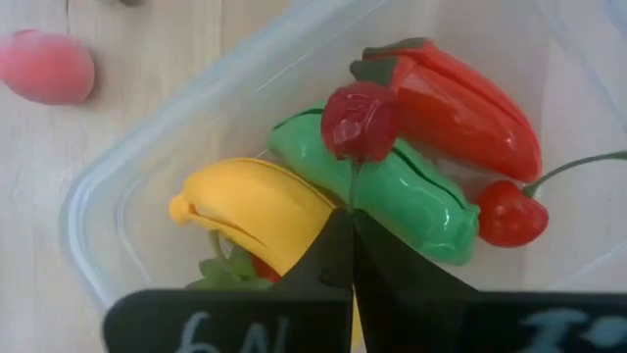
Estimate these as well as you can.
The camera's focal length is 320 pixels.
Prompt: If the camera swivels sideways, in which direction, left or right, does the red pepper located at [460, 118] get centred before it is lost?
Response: right

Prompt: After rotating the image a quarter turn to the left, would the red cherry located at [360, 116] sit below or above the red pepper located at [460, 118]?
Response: below

